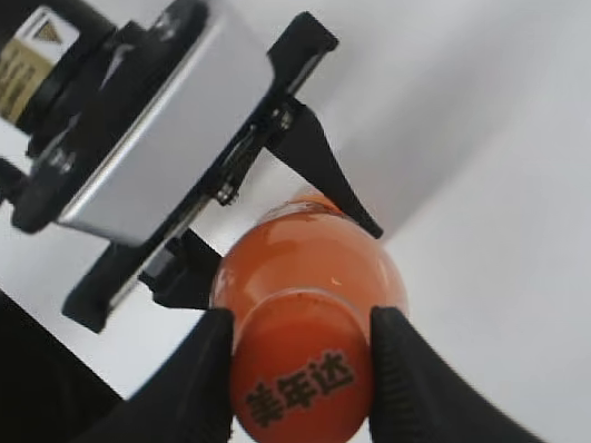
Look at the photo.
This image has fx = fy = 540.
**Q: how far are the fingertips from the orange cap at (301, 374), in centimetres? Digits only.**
1.4

